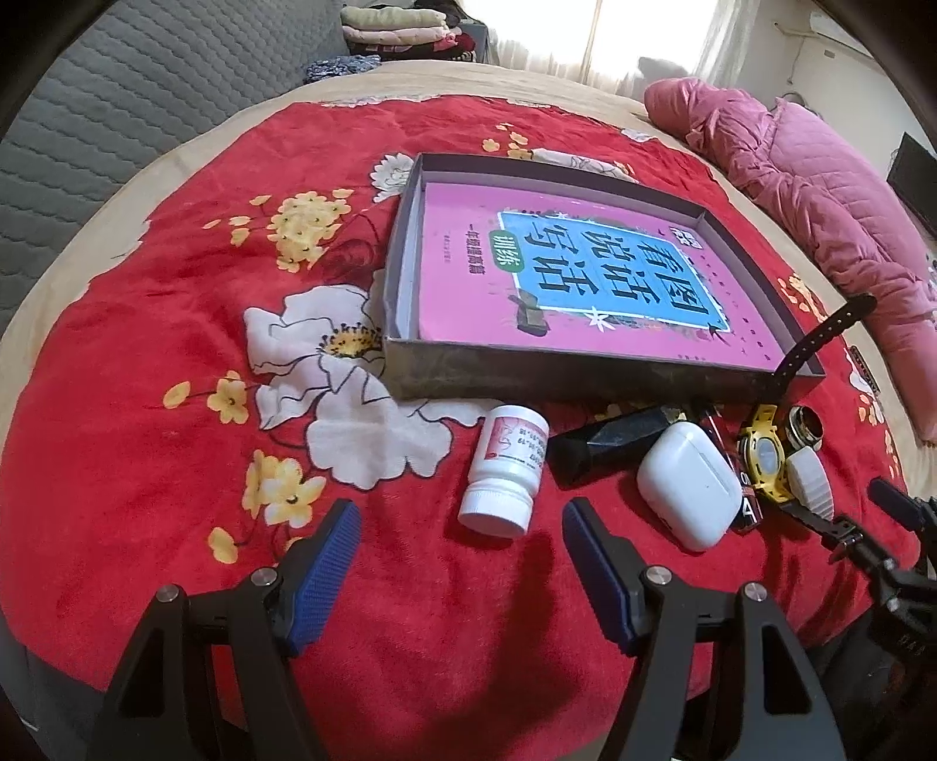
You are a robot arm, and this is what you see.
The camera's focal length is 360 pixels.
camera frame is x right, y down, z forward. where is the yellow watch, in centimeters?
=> (17.4, 3.1, 15.7)
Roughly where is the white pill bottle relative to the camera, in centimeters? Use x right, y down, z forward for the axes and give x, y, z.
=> (1.5, 2.4, 12.5)
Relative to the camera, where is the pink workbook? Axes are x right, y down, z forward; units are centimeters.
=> (-0.1, -7.9, 20.3)
